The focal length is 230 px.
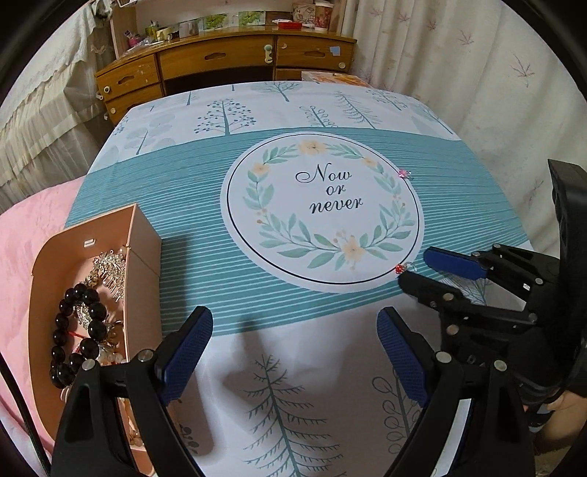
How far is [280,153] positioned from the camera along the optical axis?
9.15 inches

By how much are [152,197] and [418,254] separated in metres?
0.261

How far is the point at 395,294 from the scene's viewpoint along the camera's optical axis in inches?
6.37

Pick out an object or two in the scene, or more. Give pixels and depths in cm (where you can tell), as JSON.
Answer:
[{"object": "pink cushion", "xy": [22, 257]}, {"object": "table", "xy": [330, 110], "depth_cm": 29.9}, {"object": "wooden dresser", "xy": [220, 62], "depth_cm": 65.5}, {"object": "pink jewelry box", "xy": [145, 264], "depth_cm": 13.2}, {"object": "pink stone", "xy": [404, 173], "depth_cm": 23.5}, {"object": "black bead bracelet", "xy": [77, 330]}]

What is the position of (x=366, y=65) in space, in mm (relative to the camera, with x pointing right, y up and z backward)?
(317, 784, -684)

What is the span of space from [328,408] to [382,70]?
100.3cm

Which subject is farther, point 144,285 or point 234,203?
point 234,203

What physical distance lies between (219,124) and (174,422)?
324 mm

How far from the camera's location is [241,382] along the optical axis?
0.410 ft

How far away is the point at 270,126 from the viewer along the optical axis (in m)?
0.261

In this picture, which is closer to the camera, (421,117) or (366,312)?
(366,312)

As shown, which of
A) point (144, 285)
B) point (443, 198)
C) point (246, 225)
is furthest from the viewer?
point (443, 198)

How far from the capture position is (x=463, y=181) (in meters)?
0.249

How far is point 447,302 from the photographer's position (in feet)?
0.360

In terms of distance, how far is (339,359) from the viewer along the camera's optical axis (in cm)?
13.7

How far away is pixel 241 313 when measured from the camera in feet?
0.485

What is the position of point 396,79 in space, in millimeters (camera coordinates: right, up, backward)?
(368, 600, -566)

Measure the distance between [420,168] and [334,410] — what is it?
28.4cm
